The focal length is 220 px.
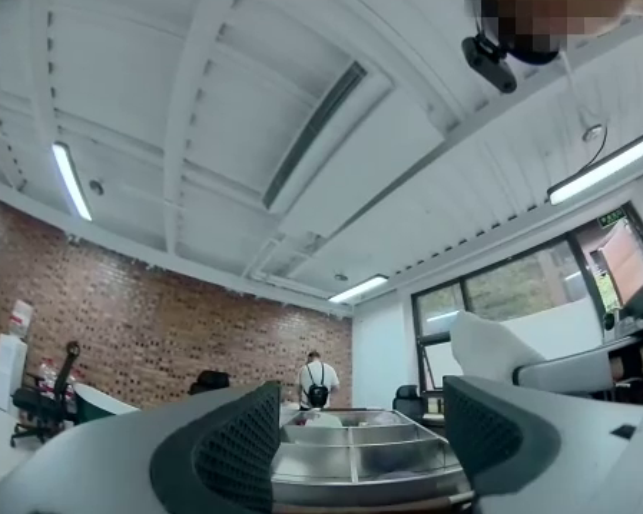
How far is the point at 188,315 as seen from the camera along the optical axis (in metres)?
3.02

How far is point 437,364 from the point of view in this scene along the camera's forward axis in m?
2.85

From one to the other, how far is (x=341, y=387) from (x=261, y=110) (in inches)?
171.94

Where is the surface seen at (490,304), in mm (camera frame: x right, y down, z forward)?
(2438, 675, 2482)

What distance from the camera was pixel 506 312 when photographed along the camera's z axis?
2.25 meters

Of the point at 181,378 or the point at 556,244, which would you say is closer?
the point at 556,244

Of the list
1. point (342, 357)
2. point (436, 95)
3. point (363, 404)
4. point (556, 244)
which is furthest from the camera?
point (342, 357)

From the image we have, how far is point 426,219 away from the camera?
2387 millimetres

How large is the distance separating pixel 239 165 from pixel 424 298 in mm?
3400

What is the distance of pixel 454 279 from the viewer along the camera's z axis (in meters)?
3.07

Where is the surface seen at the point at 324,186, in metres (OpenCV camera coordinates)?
(0.014, -0.566, 1.718)

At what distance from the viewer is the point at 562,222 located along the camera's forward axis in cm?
168.0

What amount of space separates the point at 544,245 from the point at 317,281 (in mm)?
3808

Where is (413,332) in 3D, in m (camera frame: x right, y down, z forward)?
(1.501, 1.274, 3.224)

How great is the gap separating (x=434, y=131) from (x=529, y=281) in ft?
8.44

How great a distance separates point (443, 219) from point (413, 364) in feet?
7.54

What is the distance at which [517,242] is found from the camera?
2199 mm

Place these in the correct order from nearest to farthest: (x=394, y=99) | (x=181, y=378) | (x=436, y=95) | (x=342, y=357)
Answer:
(x=394, y=99) → (x=436, y=95) → (x=181, y=378) → (x=342, y=357)

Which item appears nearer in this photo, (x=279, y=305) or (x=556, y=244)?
(x=556, y=244)

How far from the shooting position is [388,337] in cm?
360.4

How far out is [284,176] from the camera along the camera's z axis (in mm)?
1722

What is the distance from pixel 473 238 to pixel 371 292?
215.7 centimetres

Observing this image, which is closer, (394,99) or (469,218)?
(394,99)
